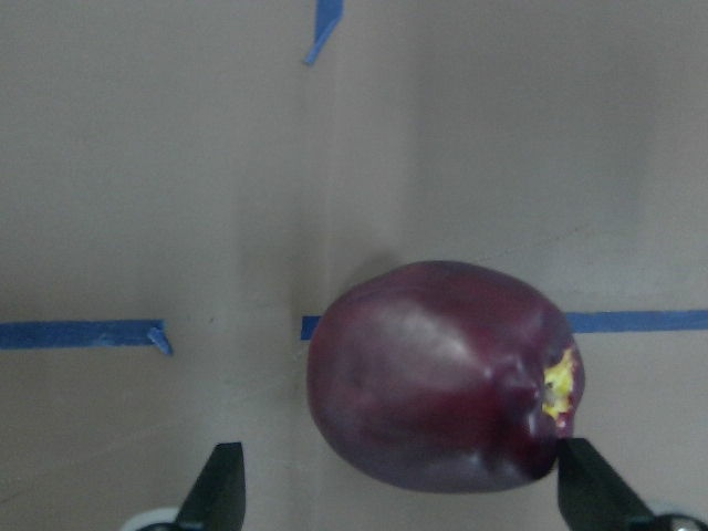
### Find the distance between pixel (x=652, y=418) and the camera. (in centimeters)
25.3

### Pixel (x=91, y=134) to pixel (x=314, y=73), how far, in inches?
3.2

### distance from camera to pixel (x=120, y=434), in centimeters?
19.7

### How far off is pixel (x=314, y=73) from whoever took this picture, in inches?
7.5

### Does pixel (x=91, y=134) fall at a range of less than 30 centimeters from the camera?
Yes.

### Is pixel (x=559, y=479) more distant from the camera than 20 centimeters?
No.

